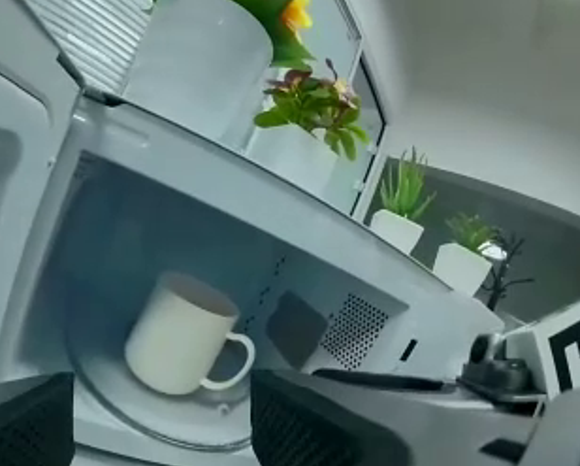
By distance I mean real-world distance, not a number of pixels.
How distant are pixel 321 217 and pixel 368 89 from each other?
2260 millimetres

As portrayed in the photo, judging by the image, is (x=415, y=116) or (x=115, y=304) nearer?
(x=115, y=304)

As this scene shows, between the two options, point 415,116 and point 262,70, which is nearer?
point 262,70

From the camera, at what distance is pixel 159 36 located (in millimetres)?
162

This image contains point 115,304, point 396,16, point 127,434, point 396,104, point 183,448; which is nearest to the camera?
point 127,434

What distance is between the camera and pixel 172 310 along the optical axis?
0.212m

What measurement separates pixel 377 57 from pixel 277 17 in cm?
213.9

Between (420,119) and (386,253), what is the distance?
2725mm

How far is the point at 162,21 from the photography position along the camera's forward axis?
0.162 m

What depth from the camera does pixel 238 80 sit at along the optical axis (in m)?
0.193

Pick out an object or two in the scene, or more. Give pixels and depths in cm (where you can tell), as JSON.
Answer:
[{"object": "cup", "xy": [179, 334], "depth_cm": 21.3}, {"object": "microwave", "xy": [127, 225], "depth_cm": 36.4}, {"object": "round glass plate", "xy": [151, 427]}]

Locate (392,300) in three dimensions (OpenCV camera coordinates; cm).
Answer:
(9.4, 5.9, 26.9)

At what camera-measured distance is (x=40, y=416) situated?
0.150 ft

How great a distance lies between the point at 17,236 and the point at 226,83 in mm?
168

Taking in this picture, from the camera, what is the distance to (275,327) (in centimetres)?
39.1

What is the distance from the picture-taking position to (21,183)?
0.253ft

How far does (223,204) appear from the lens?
0.533 feet

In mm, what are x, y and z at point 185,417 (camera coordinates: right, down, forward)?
(-76, 160, 207)
